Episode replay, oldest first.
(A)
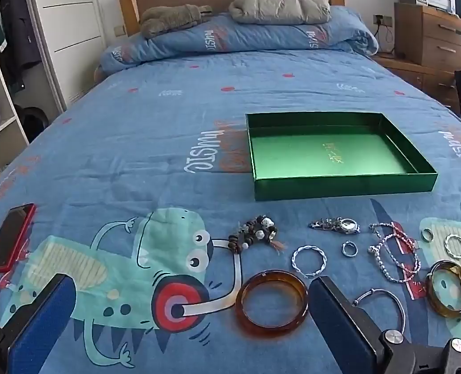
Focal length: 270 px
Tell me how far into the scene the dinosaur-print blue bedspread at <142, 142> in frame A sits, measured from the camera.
~21.6 inches

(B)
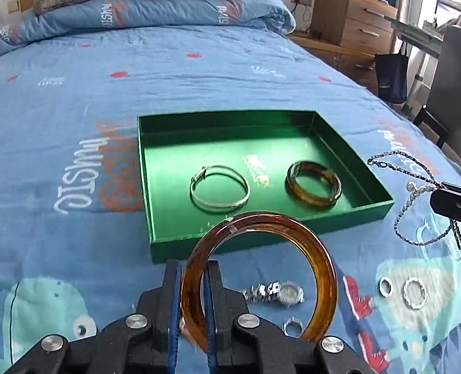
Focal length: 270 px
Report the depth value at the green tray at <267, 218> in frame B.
~5.0 inches

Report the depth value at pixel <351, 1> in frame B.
~51.8 inches

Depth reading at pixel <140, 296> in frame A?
~10.7 inches

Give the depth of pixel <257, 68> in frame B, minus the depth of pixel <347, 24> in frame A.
-20.2 inches

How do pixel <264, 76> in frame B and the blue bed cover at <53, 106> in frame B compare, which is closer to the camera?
The blue bed cover at <53, 106> in frame B

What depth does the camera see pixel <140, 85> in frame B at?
~20.8 inches

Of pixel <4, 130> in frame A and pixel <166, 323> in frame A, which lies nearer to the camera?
Pixel <166, 323> in frame A

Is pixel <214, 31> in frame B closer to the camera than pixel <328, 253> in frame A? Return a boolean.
False

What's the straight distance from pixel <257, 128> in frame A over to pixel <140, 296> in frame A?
~15.1 inches

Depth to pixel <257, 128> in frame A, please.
~21.0 inches

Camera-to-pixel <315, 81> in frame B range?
~27.5 inches

